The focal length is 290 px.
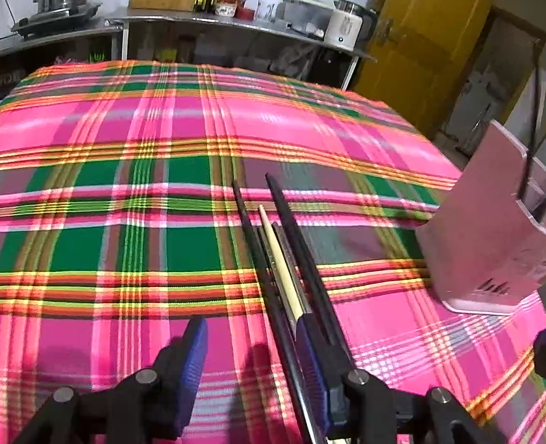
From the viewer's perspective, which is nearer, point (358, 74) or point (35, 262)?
point (35, 262)

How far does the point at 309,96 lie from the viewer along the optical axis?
1.489ft

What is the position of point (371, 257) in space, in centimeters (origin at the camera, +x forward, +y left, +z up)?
(21.7, -7.9, -2.7)

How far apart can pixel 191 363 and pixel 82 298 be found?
0.093 metres

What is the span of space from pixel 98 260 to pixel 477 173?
28.9 centimetres

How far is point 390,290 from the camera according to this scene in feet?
0.652

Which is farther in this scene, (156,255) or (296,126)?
(296,126)

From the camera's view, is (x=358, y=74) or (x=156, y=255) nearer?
(x=156, y=255)

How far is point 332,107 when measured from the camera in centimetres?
45.0

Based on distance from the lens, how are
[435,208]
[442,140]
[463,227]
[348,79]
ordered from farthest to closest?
[442,140] → [348,79] → [435,208] → [463,227]

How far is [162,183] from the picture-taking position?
20.7 centimetres

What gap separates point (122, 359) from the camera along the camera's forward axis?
0.385ft

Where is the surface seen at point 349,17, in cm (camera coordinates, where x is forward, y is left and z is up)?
(98.1, -35.0, 89.8)

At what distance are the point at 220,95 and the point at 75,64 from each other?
0.305 meters

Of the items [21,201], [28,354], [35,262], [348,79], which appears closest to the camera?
[28,354]

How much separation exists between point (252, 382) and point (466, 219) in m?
0.207

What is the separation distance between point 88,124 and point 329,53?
60.26 inches

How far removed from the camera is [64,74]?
1.094 ft

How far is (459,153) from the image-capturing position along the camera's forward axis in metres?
3.071

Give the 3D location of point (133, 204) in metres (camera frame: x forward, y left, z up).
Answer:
(0.186, 0.099, 0.014)

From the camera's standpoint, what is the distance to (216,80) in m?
0.397

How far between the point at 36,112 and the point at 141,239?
262 mm

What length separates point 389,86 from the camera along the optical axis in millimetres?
1411
